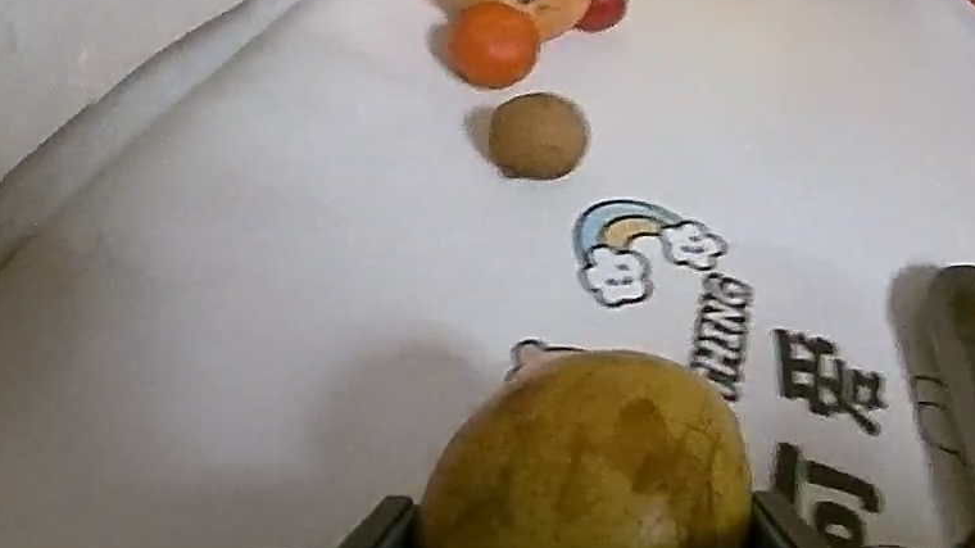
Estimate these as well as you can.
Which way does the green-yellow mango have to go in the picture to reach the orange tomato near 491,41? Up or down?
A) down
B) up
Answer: B)
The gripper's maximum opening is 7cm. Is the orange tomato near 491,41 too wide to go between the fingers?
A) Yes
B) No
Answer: B)
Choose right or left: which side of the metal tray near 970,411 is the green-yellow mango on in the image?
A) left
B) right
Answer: A)
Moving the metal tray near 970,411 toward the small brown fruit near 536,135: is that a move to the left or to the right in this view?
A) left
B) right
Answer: A)
